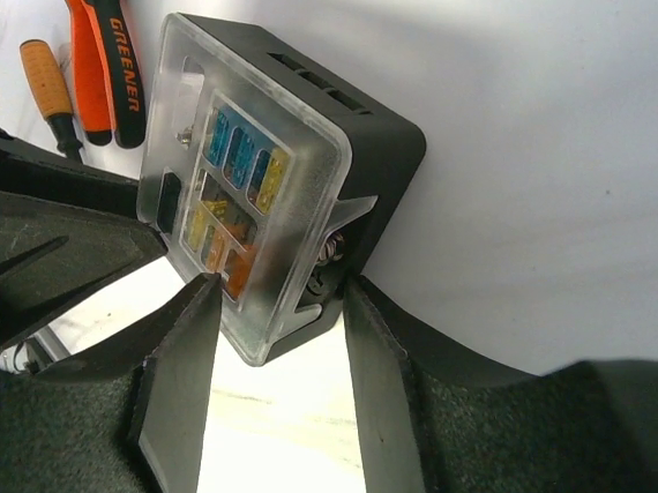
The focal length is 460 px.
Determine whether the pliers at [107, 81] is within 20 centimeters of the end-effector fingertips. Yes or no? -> Yes.
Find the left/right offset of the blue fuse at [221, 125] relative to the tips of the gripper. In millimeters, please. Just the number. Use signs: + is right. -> -15
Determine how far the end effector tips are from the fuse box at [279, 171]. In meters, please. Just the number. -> 0.045
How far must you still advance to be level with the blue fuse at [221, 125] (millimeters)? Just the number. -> 28
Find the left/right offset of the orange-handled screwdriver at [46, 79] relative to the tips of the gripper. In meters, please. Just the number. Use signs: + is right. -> -0.160
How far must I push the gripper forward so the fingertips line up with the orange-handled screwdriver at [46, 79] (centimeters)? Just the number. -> 19.0
